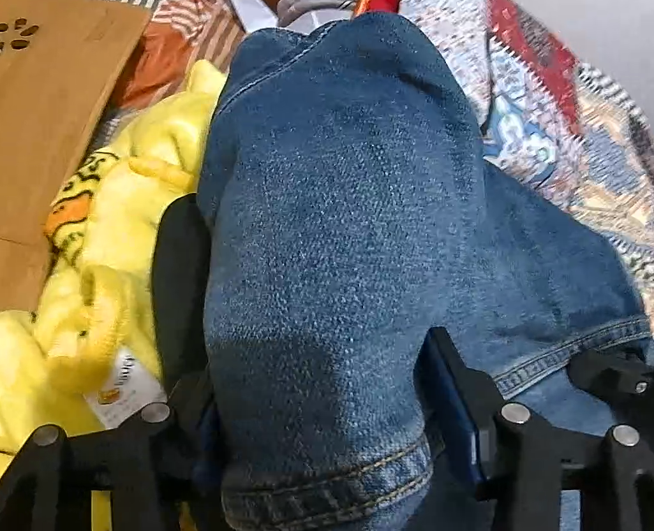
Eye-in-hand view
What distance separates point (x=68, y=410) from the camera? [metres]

0.139 m

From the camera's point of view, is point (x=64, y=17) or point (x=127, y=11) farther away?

point (x=127, y=11)

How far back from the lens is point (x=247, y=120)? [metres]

0.119 m

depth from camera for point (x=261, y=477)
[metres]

0.076 m

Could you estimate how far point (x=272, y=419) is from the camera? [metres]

0.081 m

